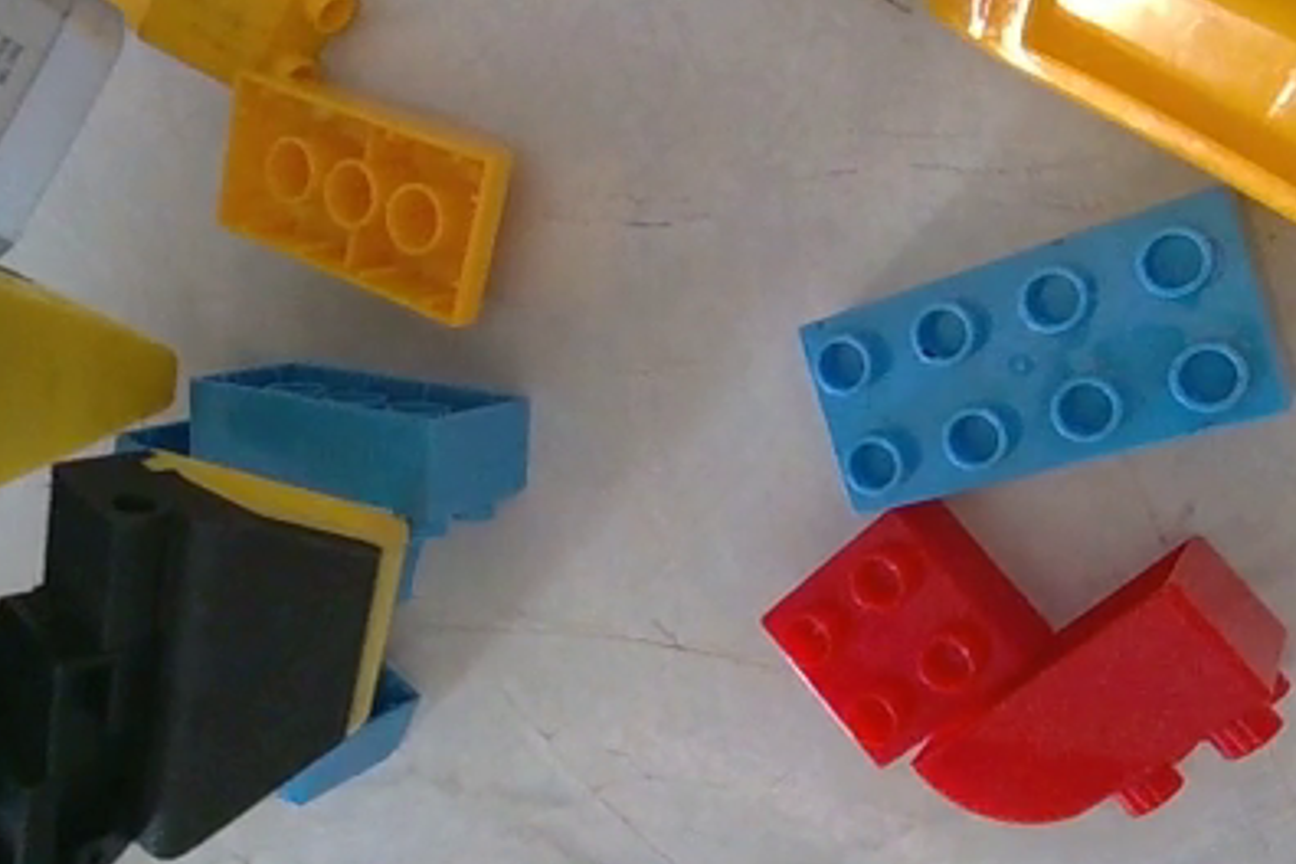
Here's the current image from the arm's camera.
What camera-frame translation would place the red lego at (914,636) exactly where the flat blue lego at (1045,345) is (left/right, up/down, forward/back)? Right 1.4 centimetres, then up 4.4 centimetres, then back 1.7 centimetres
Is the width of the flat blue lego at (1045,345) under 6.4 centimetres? Yep
